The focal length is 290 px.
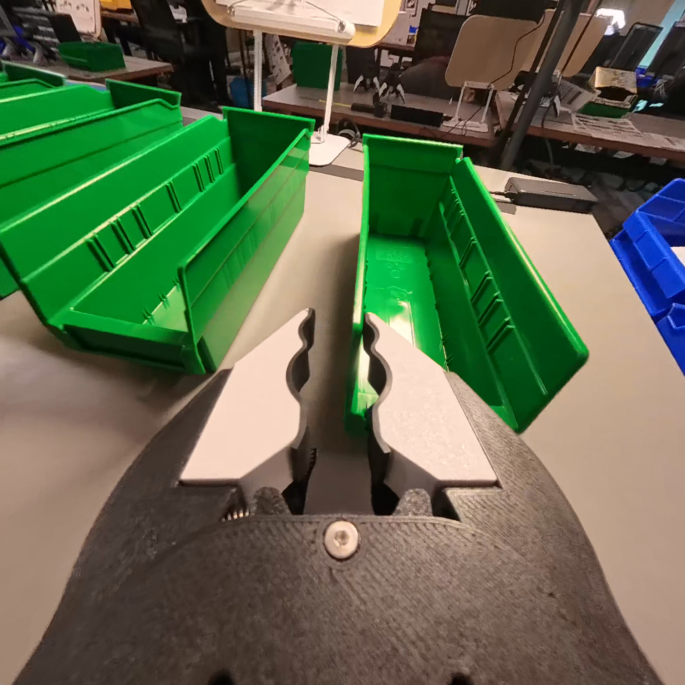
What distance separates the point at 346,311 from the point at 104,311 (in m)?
0.19

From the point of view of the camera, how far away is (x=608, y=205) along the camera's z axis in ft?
8.61

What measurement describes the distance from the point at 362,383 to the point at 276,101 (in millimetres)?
1849

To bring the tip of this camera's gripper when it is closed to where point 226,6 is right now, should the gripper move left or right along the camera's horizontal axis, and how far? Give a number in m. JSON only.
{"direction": "left", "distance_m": 0.192}

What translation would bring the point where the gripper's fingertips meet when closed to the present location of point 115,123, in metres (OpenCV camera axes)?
(-0.225, -0.203, 0.133)

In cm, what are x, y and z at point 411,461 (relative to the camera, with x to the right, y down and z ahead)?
(1.6, 2.8, 6.8)

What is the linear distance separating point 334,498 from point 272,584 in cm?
14.1

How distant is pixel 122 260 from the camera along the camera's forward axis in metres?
0.22

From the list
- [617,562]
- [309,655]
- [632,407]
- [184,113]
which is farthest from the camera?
[184,113]

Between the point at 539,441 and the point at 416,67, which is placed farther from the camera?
the point at 416,67

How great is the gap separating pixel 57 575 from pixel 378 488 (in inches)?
6.64

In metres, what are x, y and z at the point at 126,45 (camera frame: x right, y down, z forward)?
(-2.622, -3.605, 3.489)

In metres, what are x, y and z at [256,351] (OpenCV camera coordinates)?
(-0.031, 0.003, 0.103)

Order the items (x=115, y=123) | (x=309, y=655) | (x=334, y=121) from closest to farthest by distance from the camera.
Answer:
(x=309, y=655) < (x=115, y=123) < (x=334, y=121)

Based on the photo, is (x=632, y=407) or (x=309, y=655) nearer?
(x=309, y=655)

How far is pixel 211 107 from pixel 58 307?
15.076 feet

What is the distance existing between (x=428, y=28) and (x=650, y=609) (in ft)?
12.47

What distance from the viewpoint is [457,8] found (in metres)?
4.24

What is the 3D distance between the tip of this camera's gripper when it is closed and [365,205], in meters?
0.09

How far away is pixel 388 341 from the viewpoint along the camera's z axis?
11.2cm

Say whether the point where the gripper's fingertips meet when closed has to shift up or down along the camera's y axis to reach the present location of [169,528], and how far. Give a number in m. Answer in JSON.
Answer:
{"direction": "down", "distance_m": 0.050}

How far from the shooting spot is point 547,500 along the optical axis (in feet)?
0.20

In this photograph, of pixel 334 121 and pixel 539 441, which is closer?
pixel 539 441

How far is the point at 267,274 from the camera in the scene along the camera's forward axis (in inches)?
11.34

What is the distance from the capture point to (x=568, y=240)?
40.4 centimetres

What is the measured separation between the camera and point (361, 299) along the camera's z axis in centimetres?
14.5

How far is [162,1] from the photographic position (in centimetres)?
258.2
